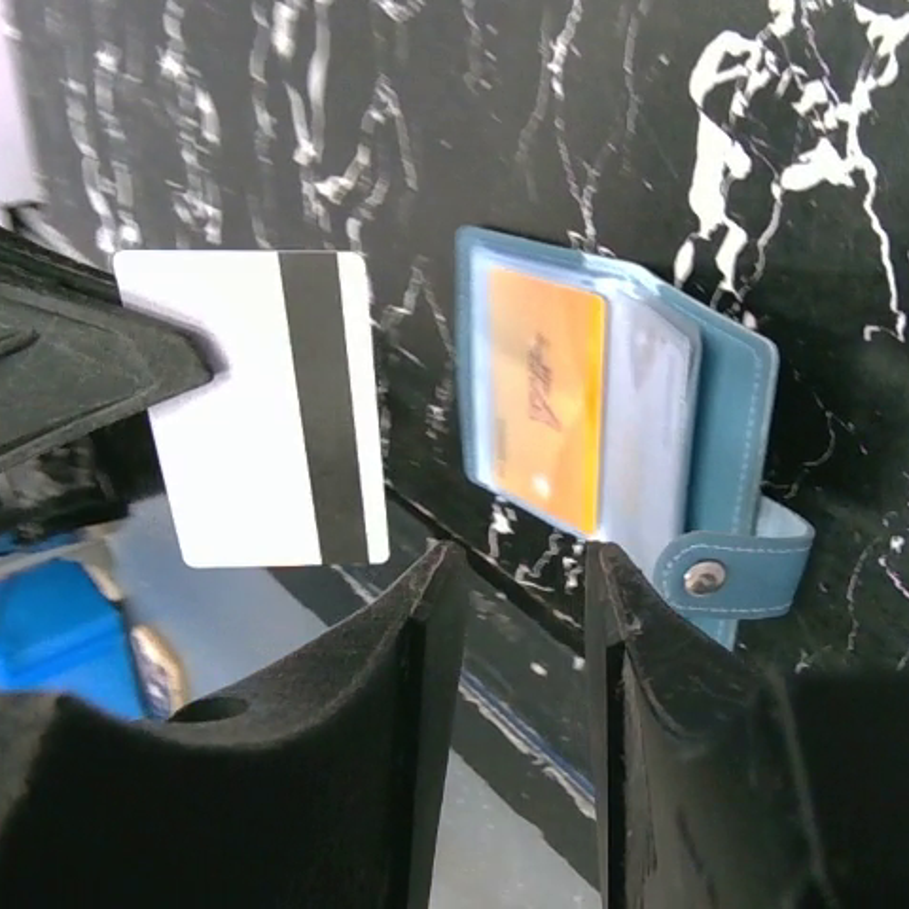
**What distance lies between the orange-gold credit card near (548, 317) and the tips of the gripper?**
The orange-gold credit card near (548, 317) is 5 inches away.

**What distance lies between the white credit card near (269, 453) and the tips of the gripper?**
The white credit card near (269, 453) is 3 inches away.

